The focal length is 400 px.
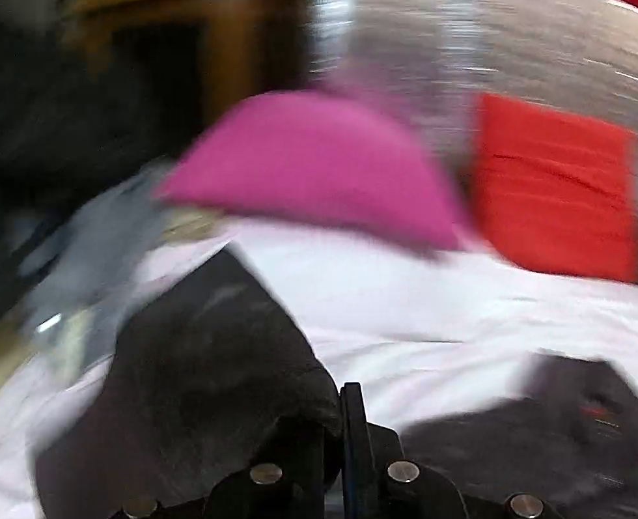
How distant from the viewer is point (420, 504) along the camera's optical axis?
62 mm

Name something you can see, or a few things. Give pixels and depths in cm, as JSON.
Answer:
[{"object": "bed", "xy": [489, 313], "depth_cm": 48.8}]

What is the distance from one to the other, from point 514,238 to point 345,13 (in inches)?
22.36

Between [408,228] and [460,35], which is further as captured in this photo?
[460,35]

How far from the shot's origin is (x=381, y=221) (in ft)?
1.571

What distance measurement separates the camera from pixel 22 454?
0.938ft

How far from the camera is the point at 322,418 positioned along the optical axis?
0.332 ft

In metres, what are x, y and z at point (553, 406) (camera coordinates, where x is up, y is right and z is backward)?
(-0.146, 0.241, -0.338)

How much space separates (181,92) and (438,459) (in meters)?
0.710

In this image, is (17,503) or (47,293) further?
(47,293)

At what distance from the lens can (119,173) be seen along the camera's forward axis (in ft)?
1.554

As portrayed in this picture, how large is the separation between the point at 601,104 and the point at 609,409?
2.281 feet

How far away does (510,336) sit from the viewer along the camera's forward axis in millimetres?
458

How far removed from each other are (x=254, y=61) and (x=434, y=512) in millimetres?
766

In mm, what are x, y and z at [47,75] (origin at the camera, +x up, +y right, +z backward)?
(224, -319, -355)

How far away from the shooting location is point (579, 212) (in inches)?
25.44

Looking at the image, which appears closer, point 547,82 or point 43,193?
point 43,193

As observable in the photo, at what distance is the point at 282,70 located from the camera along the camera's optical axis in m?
0.776
